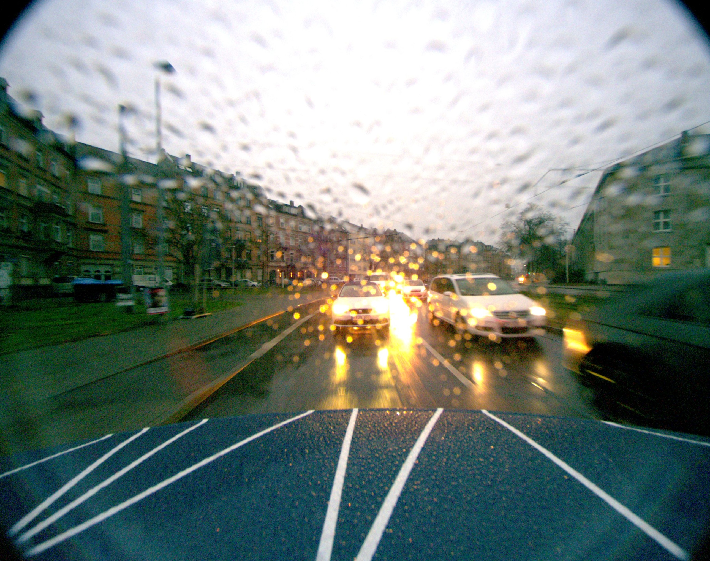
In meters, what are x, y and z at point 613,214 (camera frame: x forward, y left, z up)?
(26.35, -27.37, 6.91)

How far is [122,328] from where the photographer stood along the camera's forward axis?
321 inches

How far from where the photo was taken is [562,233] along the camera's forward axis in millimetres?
52363

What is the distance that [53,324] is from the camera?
898cm

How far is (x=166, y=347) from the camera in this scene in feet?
20.2

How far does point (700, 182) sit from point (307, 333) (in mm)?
37851

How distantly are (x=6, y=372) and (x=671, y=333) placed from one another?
8.77 m

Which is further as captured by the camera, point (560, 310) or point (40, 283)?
point (40, 283)

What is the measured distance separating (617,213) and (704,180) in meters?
5.88

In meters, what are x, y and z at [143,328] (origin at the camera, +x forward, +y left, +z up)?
(8.06, 6.76, -1.54)

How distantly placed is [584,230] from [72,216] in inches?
3395

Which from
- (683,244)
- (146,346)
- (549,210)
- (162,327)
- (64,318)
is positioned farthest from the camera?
(549,210)

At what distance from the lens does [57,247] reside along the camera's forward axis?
2555 centimetres

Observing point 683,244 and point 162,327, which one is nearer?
point 162,327

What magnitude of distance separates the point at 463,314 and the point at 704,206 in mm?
34534

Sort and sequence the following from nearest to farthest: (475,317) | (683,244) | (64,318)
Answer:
(475,317)
(64,318)
(683,244)

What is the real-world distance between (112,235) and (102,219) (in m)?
2.16

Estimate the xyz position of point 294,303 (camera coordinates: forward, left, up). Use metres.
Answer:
(16.95, 4.05, -1.58)

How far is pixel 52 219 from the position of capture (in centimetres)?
2527

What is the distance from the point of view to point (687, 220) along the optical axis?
23.3 metres

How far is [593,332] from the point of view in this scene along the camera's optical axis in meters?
2.63

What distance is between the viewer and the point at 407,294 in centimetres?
1686

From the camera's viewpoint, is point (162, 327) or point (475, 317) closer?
point (475, 317)
